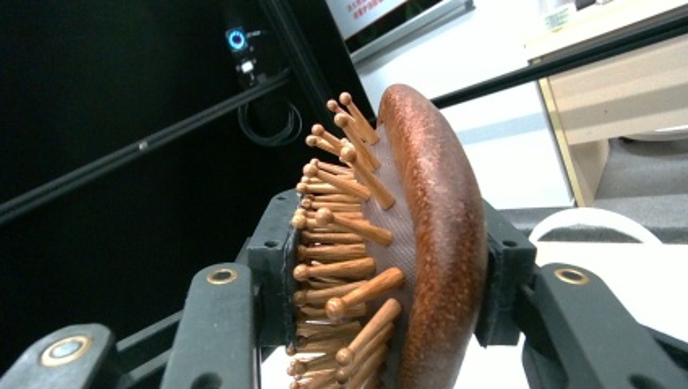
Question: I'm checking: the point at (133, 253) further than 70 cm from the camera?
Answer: yes

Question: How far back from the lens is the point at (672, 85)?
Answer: approx. 103.3 cm

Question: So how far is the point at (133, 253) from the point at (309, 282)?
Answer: approx. 125.9 cm

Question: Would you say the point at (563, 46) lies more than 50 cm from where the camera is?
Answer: yes

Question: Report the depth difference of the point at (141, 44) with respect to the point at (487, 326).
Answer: approx. 109.4 cm

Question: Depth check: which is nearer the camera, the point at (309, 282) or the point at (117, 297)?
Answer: the point at (309, 282)

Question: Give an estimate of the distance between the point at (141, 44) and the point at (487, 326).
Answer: approx. 140.7 cm

